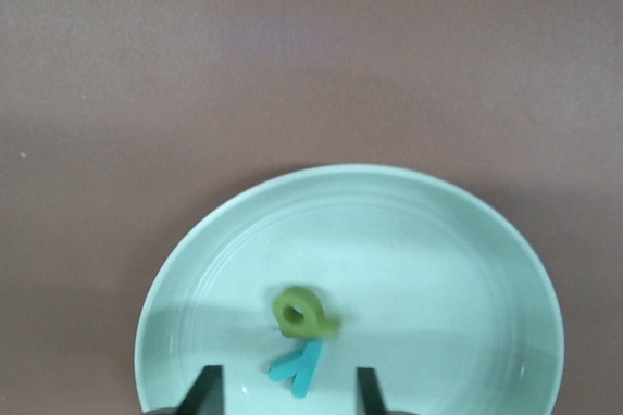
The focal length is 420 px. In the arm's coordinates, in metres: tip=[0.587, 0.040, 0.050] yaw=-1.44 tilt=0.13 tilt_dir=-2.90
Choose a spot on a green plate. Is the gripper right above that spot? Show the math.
Green plate: pixel (480, 302)
Spot straight below the gripper: (294, 338)
Gap right in the image ≈ 0.091 m
Gap up in the image ≈ 0.016 m
Image right, in the arm's axes = (cos(yaw), sin(yaw)) = (cos(-1.44), sin(-1.44)) = (0.130, -0.991)
Image up, in the arm's axes = (-sin(yaw), cos(yaw)) = (0.991, 0.130)
Move = gap right × image right + gap up × image up = 0.091 × (0.130, -0.991) + 0.016 × (0.991, 0.130) = (0.028, -0.088) m
Goal = tip + move = (0.587, 0.040) + (0.028, -0.088) = (0.615, -0.048) m
Length of the move = √(0.028² + (-0.088)²) = 0.092 m
Lined up (within 0.02 m)? 0.092 ≥ 0.02, so no
